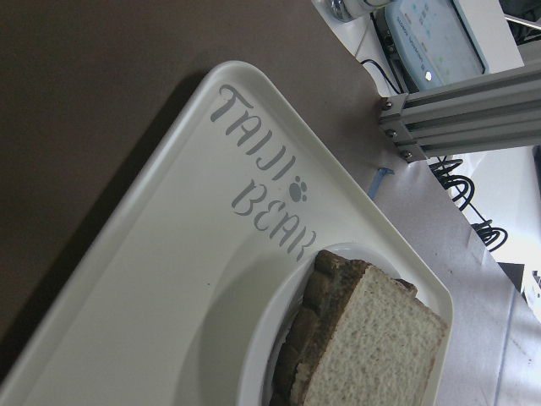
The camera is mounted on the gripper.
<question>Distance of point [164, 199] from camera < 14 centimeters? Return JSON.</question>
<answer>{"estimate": false}</answer>
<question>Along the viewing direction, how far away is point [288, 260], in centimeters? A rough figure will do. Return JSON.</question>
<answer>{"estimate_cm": 29}</answer>
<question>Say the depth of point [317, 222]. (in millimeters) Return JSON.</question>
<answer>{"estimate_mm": 311}</answer>
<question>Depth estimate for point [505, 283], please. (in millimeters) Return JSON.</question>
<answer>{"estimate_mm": 597}</answer>
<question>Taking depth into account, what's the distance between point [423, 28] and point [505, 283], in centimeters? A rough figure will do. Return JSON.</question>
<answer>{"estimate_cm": 41}</answer>
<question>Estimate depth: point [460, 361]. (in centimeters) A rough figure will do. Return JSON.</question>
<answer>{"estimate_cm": 48}</answer>
